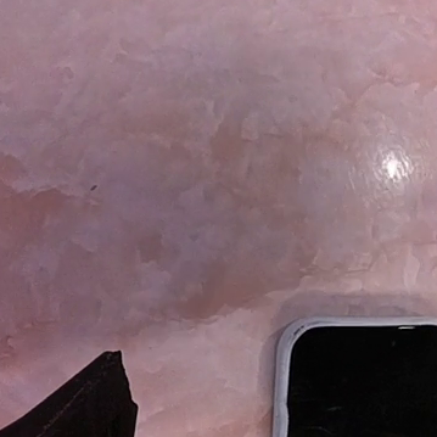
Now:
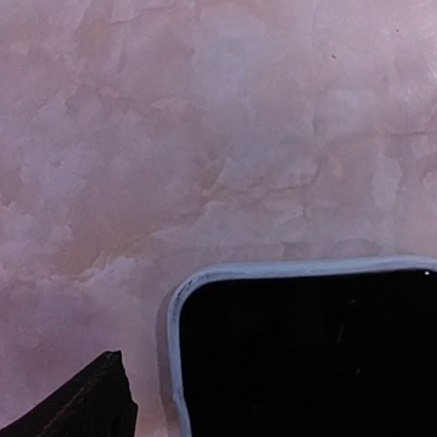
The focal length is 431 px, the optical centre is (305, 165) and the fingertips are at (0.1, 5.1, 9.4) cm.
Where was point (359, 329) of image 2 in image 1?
[397, 359]
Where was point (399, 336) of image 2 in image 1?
[419, 364]
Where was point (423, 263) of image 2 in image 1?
[433, 321]
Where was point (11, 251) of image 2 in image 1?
[146, 298]
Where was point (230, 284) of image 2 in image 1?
[323, 329]
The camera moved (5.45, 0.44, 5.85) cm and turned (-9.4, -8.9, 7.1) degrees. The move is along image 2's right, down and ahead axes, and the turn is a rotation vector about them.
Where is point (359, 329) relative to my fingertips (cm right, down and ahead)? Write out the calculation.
Same point in image 1: (397, 359)
Lens distortion: too large to triangulate
Depth by eye ≈ 9.8 cm
Right of the camera ≈ 1.3 cm
Down from the camera ≈ 4.0 cm
Offset = (right, down, depth) - fingertips = (1.3, 4.0, 9.8) - (0.1, 5.1, 9.4) = (1.2, -1.1, 0.4) cm
Is that point where the fingertips would close? maybe
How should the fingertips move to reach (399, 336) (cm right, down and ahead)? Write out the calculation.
Same point in image 1: (419, 364)
Lens distortion: too large to triangulate
Depth by eye ≈ 9.8 cm
Right of the camera ≈ 2.3 cm
Down from the camera ≈ 4.2 cm
Offset = (right, down, depth) - fingertips = (2.3, 4.2, 9.8) - (0.1, 5.1, 9.4) = (2.2, -0.9, 0.4) cm
Is that point where the fingertips would close? maybe
